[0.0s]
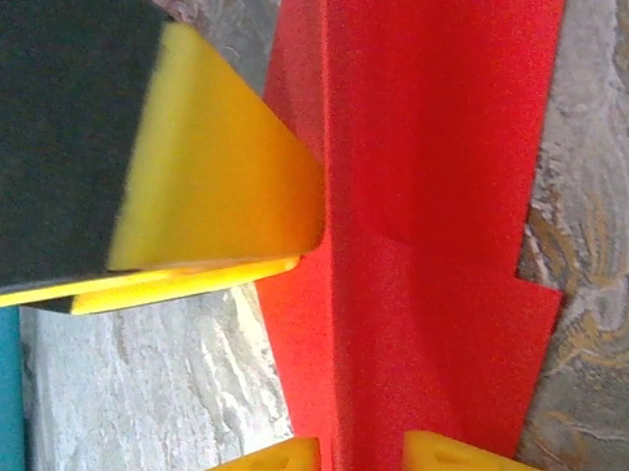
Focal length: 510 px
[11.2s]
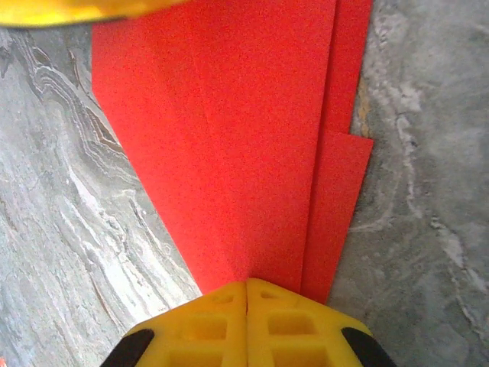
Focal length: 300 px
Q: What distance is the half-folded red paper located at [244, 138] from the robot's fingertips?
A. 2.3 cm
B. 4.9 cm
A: B
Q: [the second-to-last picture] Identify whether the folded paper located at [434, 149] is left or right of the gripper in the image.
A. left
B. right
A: B
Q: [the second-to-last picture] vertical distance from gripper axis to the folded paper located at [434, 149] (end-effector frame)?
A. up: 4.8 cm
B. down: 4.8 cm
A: A
